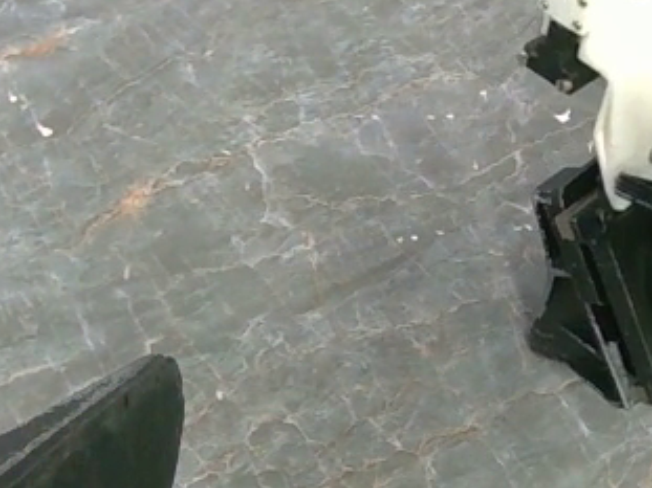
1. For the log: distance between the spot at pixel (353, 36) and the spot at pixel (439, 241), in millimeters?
Best guess: 130 millimeters.
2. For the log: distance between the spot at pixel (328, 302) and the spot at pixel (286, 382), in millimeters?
Best guess: 44 millimeters.
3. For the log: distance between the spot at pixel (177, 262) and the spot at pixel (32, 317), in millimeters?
Best guess: 66 millimeters.
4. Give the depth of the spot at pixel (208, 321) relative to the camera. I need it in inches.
It's roughly 16.6 inches from the lens.
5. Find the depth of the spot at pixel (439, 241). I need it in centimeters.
44.9 centimeters.
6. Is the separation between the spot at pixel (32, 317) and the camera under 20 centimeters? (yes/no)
no
